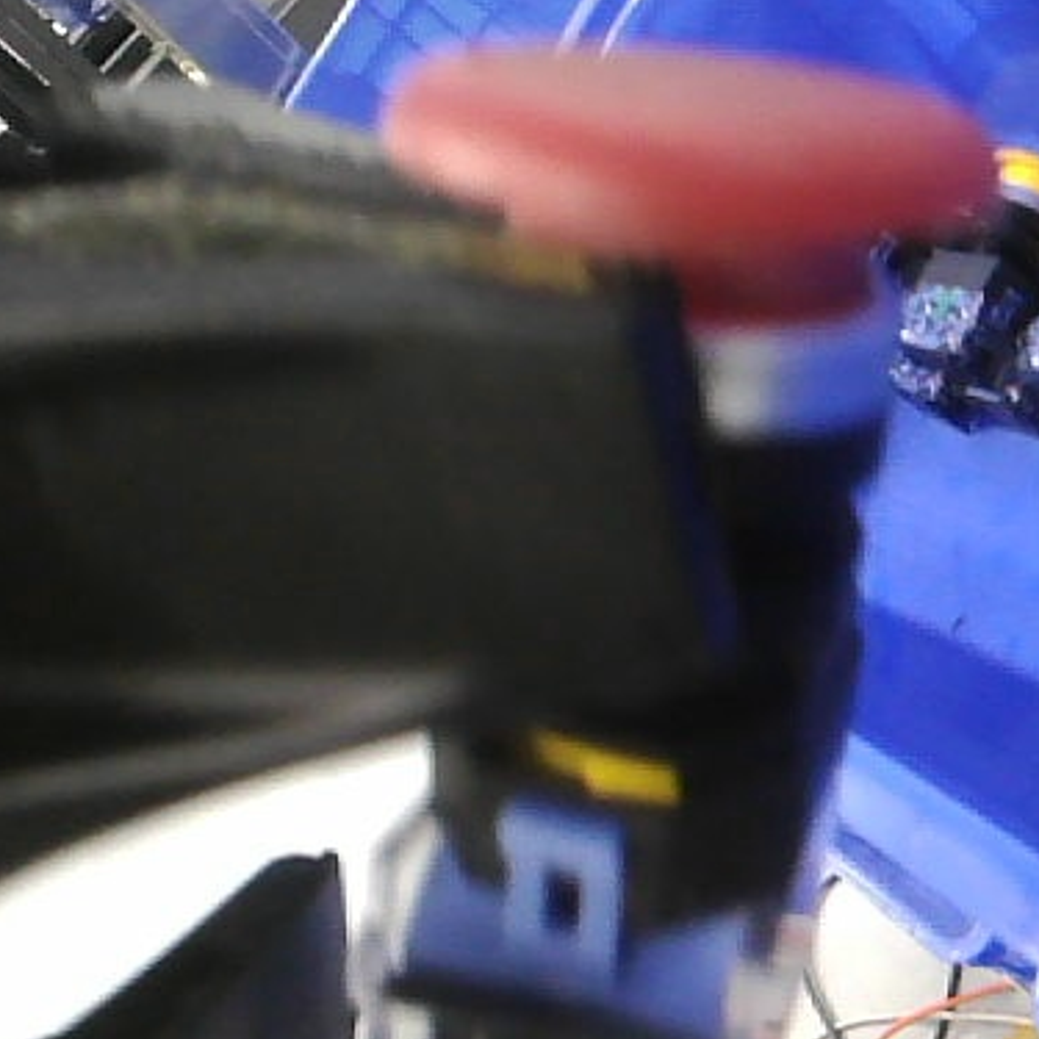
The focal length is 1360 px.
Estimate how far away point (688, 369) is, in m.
0.08
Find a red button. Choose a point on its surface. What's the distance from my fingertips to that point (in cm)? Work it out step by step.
Where the fingertips would meet: pixel (719, 938), depth ≈ 11.7 cm
Red button: pixel (732, 167), depth ≈ 7.4 cm
Forward = object depth − fingertip depth = 7.4 − 11.7 = -4.3 cm
Right of the fingertips ≈ 0.0 cm
Down from the fingertips ≈ -5.3 cm
Total distance = √(forward² + right² + down²) = √((-4.3)² + 0.0² + (-5.3)²) = 6.8 cm
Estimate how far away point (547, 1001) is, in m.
0.10
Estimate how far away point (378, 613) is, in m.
0.08
